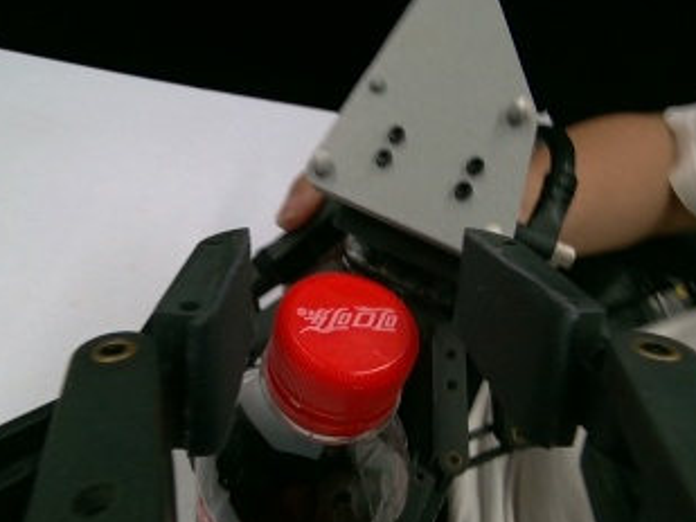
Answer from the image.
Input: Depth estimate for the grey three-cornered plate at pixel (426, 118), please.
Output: Maybe 16 cm.
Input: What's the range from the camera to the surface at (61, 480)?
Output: It's roughly 5 cm from the lens.
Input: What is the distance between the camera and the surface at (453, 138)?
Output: It's roughly 16 cm from the lens.
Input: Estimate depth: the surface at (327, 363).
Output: Roughly 9 cm from the viewpoint.
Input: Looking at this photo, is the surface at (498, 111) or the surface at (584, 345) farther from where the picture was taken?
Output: It's the surface at (498, 111).
